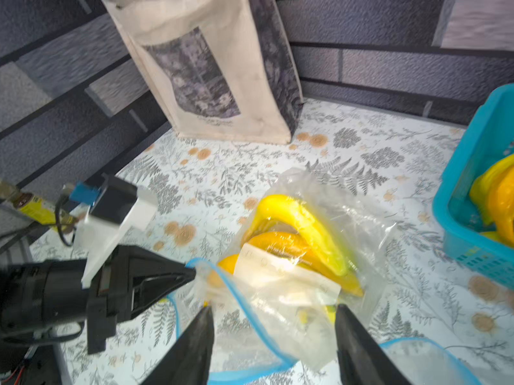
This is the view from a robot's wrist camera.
Q: left or right of the jaws: the bag at (209,50)
A: Left
Q: fingers to the banana at (278,207) how far
A: 0.209 meters
Q: Along the gripper's pointing direction, would the bag at (209,50) lie beyond a 0.73 meters advance?
A: No
Q: Do the fingers need to come up or go down in the wrist cam's view to aim at the bag at (209,50)?
A: Up
